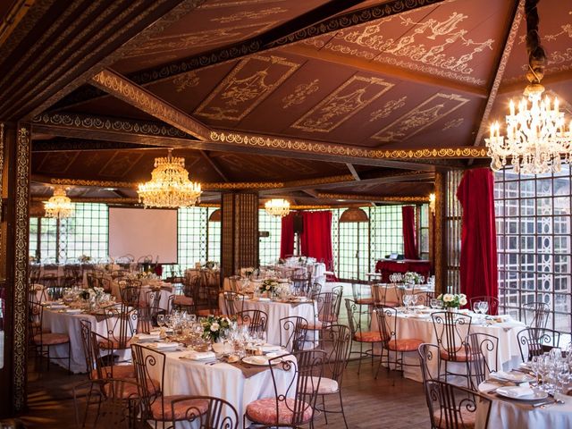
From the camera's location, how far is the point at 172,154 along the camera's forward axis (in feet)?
42.4

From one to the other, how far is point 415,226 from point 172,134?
1454 cm

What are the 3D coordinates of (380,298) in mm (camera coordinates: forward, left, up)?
(12328, -2033, -1802)

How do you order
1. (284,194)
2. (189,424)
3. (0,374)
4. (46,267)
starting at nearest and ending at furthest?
(189,424)
(0,374)
(46,267)
(284,194)

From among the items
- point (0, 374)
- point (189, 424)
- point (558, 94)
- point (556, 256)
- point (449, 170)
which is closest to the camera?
point (189, 424)

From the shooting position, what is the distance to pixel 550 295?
908 centimetres

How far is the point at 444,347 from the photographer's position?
23.8 ft

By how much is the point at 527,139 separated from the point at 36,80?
4.32 m

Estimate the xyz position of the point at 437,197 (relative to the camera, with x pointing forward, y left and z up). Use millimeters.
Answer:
(10820, -2867, 330)

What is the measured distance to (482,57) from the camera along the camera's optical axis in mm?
6832

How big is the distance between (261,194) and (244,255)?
217 cm

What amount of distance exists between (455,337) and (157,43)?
16.8ft

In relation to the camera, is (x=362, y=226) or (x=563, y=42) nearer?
(x=563, y=42)

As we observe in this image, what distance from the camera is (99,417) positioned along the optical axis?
589 cm

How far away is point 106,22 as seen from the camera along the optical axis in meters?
3.41

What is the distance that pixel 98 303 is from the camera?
8.67m

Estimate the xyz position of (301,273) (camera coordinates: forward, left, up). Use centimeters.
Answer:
(1717, -47, -176)

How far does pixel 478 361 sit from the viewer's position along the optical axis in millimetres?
5395

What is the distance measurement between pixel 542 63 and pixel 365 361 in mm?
5087

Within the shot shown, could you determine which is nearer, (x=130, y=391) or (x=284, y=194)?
(x=130, y=391)

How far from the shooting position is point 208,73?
21.1ft

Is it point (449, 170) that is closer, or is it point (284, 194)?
point (449, 170)

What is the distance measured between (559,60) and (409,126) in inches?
95.5
